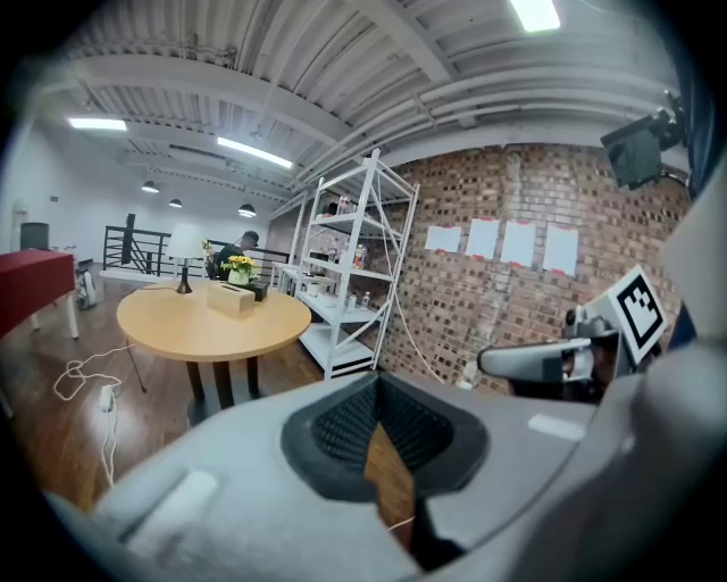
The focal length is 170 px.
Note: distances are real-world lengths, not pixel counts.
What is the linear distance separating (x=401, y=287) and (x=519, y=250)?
0.949m

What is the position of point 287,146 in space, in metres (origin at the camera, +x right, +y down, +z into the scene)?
(-1.315, -2.379, 2.162)

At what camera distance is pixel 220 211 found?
3.456 metres

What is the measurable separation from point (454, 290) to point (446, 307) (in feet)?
0.453

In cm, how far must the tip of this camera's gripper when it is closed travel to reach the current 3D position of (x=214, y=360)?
50.5

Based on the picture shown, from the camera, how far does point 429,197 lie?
1339mm

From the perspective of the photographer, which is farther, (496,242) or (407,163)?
(407,163)

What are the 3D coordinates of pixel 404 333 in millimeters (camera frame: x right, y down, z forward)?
(319, 372, 1438)

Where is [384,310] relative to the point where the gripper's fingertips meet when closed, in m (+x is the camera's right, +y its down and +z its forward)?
(0.145, 0.134, 1.461)

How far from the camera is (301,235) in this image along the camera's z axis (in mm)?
3434

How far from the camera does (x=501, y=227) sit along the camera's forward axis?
0.930 metres

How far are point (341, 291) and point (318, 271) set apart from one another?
4.948 feet

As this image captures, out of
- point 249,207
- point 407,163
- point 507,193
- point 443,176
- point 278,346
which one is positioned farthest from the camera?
point 249,207

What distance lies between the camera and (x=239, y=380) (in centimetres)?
101.3

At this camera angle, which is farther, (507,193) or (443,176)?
(443,176)

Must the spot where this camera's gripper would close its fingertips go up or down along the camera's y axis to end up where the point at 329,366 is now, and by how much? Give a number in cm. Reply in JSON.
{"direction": "down", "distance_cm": 54.1}

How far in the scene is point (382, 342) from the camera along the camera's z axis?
1.588 m

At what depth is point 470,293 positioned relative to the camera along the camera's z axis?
1072 millimetres

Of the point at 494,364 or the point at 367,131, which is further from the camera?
the point at 367,131

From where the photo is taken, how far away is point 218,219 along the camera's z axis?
3.462m

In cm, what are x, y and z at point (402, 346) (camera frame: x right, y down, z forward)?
(30.3, 48.6, 144.3)

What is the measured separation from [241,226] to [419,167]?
190.74 inches

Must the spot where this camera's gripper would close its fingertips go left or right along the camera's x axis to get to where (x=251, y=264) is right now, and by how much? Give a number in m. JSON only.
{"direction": "left", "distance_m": 0.671}

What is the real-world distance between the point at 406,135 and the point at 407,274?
1674 millimetres

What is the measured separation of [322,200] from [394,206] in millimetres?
1922

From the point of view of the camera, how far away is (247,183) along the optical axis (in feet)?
11.025

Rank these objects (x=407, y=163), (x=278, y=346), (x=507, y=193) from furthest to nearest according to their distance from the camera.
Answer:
(x=407, y=163) > (x=507, y=193) > (x=278, y=346)
